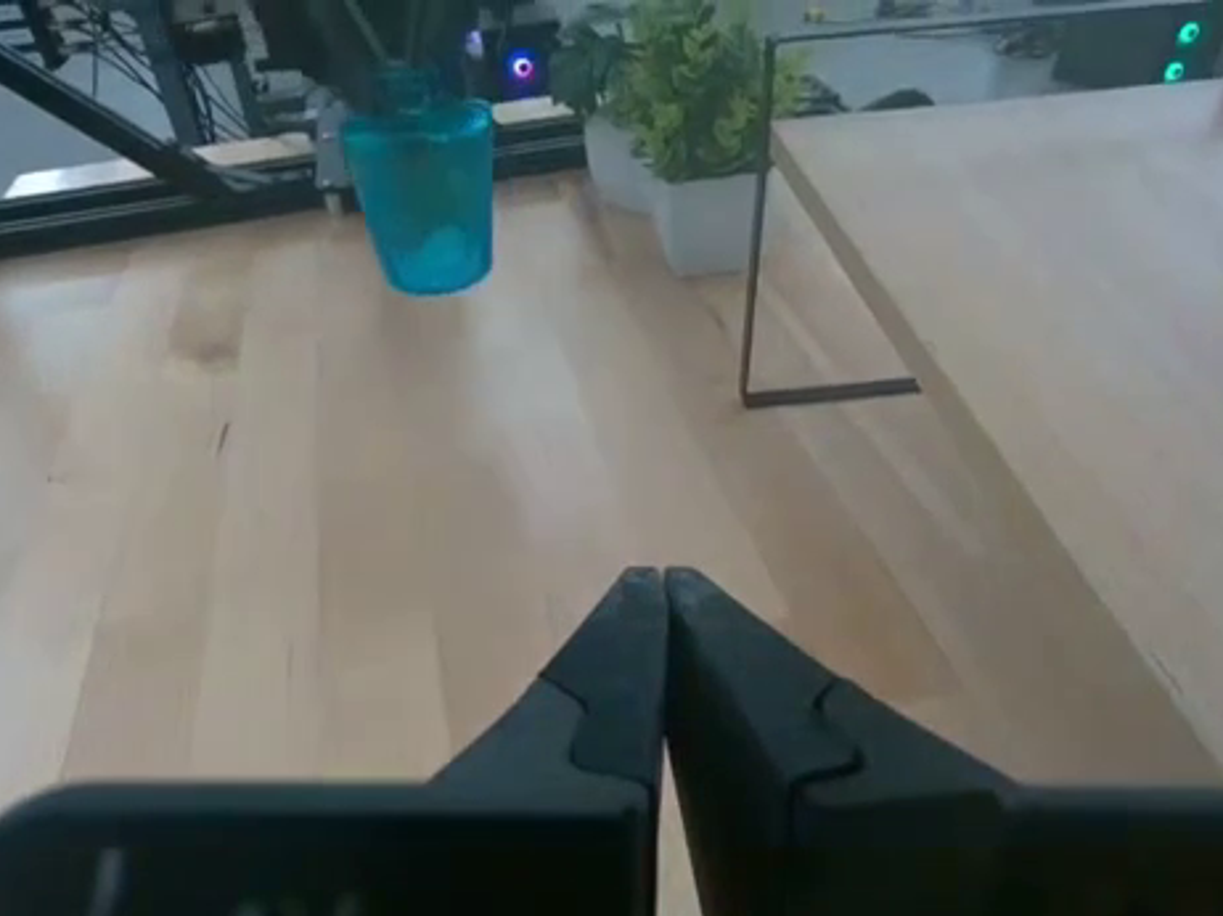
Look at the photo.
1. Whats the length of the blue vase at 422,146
9.7 centimeters
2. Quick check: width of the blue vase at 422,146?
6.1 centimeters
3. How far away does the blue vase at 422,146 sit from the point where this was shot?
37.5 centimeters
